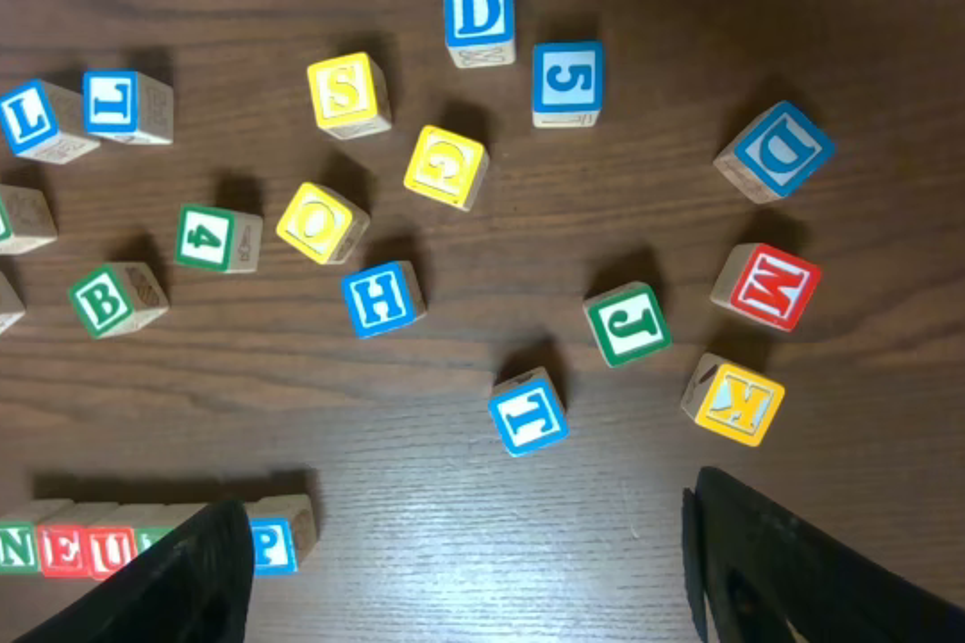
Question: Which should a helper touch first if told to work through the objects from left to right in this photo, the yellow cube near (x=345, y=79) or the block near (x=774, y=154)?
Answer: the yellow cube

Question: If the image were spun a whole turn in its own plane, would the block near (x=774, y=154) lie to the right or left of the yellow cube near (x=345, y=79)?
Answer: right

